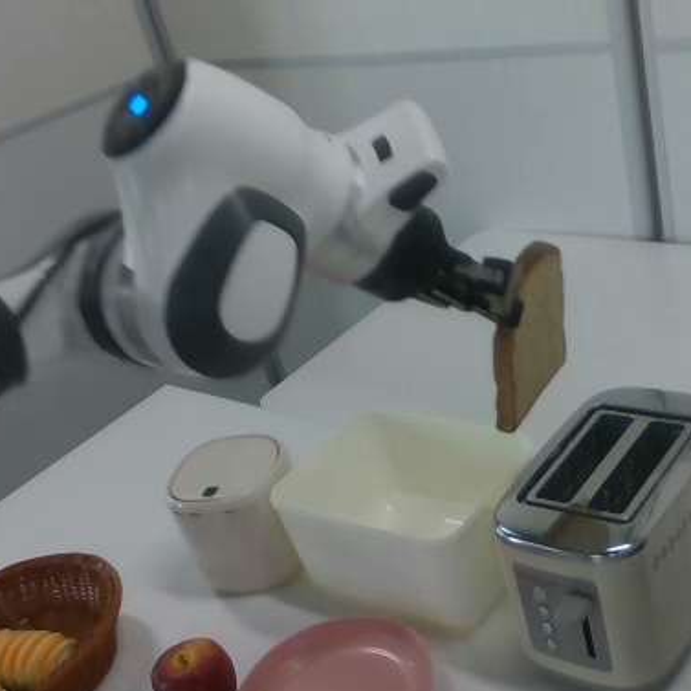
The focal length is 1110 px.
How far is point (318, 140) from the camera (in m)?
0.69
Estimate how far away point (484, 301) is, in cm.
84.6
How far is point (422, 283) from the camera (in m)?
0.78
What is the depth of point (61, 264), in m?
0.69
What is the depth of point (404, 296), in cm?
78.3
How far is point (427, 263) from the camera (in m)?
0.77
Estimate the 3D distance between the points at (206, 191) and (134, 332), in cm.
9.4
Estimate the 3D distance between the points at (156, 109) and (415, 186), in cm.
17.0
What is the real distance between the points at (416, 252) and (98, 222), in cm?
20.9
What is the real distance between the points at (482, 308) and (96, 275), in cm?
29.9
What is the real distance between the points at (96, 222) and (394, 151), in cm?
19.6
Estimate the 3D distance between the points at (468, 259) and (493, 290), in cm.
2.9
